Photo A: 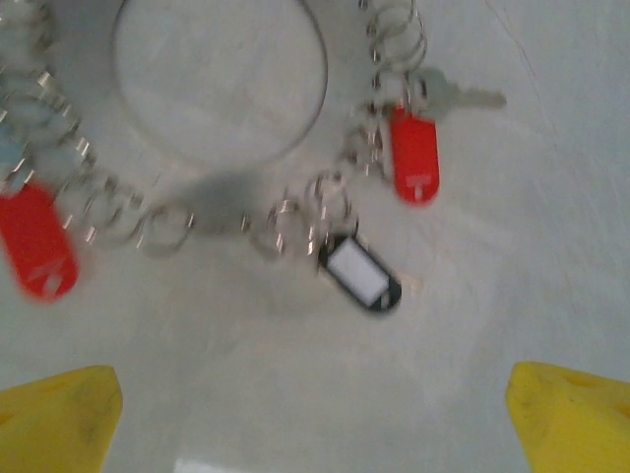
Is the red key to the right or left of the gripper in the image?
Left
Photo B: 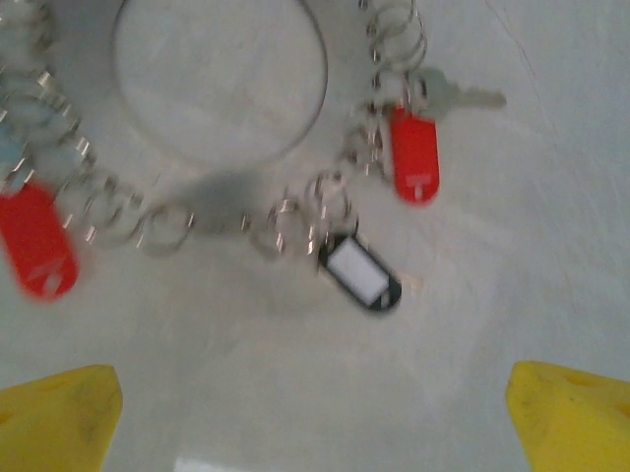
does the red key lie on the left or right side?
Left
